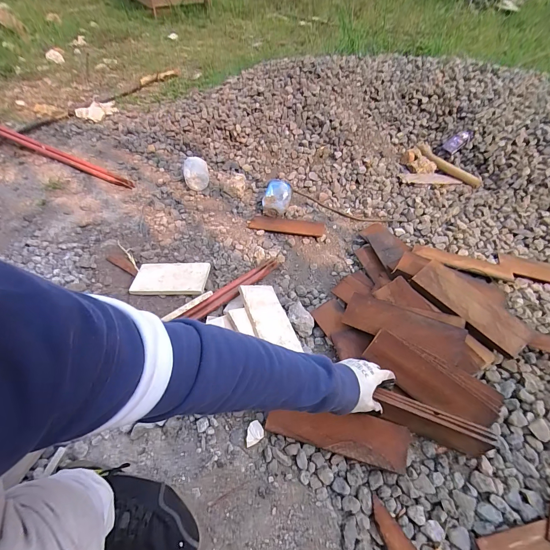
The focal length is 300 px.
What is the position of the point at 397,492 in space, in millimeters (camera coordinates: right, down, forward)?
(214, 377, 515)

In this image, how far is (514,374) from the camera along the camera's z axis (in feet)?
2.047

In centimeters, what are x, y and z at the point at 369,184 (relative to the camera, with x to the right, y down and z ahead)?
(34.2, -32.8, 107.6)

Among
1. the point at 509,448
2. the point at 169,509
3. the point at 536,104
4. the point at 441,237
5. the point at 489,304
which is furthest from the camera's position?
the point at 536,104

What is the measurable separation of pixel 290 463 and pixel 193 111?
1409mm

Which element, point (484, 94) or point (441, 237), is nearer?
point (441, 237)

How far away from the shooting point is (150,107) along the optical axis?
5.612 feet

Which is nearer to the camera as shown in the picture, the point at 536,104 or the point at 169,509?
the point at 169,509

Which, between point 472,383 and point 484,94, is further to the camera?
point 484,94

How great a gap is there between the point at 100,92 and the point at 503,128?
2.354 m

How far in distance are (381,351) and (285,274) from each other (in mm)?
336

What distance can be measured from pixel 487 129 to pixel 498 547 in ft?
4.261

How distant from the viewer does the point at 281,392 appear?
374 millimetres

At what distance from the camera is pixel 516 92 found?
1.250m

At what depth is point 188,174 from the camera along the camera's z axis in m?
1.063

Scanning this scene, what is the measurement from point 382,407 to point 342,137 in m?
0.979

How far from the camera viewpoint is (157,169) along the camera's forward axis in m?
1.245

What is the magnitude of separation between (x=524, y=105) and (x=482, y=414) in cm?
129.8

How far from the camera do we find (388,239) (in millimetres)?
875

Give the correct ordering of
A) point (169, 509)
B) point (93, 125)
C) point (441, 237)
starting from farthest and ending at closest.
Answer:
1. point (93, 125)
2. point (441, 237)
3. point (169, 509)

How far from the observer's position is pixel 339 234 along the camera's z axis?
3.153 ft

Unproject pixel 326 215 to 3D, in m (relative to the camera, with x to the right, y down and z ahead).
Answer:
(0.175, -0.204, 1.016)

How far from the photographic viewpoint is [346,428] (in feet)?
1.787
